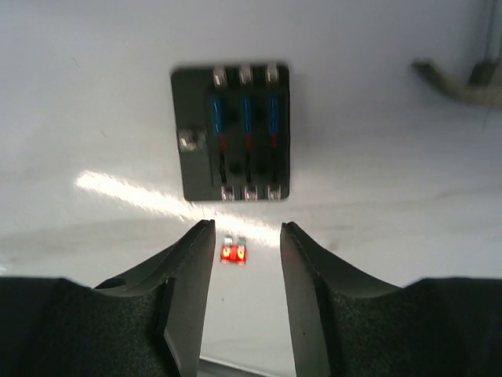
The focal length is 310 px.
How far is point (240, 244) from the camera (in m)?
0.221
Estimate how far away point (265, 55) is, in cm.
17.9
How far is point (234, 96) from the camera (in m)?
0.167
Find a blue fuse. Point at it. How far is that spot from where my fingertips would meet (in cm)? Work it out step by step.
Where the fingertips would meet: pixel (241, 227), depth ≈ 14.9 cm
Blue fuse: pixel (216, 111), depth ≈ 16.6 cm
Ahead = object depth − fingertip depth = 16.6 − 14.9 = 1.7 cm
Right of the fingertips ≈ -1.4 cm
Down from the fingertips ≈ -6.0 cm
Distance = √(ahead² + right² + down²) = √(1.7² + (-1.4)² + (-6.0)²) = 6.4 cm
